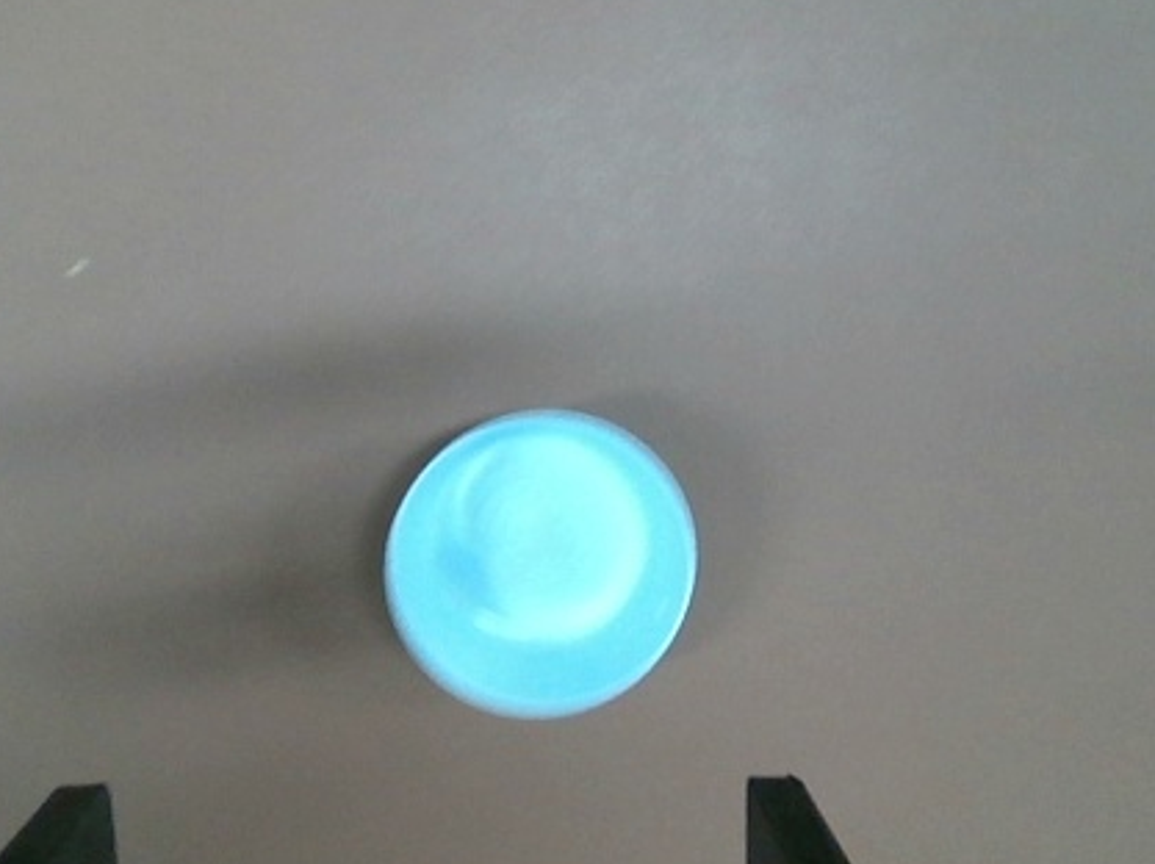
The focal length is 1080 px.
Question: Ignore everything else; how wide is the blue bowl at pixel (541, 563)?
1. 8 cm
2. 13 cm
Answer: 2

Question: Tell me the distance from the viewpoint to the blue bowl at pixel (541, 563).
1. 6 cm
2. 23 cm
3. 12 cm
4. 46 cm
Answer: 4

